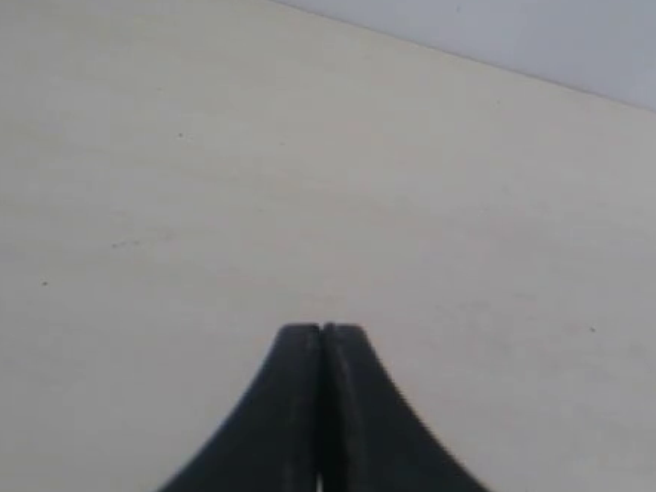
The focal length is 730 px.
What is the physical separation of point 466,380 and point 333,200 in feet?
0.458

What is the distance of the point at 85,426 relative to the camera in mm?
294

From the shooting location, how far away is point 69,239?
361 millimetres

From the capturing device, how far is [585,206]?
55.5 centimetres

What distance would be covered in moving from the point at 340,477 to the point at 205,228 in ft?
1.058

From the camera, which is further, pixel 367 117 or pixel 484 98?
pixel 484 98

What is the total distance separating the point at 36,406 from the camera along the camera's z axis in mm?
292

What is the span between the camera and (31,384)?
29.9 centimetres

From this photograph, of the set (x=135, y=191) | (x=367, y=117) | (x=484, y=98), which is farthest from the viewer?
(x=484, y=98)

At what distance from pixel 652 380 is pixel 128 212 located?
307mm

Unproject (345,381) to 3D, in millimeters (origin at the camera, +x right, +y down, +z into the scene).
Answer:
(2, 18, 97)

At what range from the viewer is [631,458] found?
0.378m

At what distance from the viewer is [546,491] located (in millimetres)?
345

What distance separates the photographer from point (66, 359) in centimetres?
31.2

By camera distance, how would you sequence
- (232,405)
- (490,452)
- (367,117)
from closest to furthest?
(232,405) < (490,452) < (367,117)

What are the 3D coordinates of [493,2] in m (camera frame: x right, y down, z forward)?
(0.153, -0.226, 0.663)

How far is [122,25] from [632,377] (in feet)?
1.364

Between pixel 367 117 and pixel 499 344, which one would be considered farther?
pixel 367 117

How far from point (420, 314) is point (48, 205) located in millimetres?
205

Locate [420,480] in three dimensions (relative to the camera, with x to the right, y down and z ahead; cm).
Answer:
(0.9, 2.3, 7.6)

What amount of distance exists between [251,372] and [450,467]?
265 millimetres

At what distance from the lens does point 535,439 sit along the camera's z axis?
0.366 meters

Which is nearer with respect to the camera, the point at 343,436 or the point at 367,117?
the point at 343,436
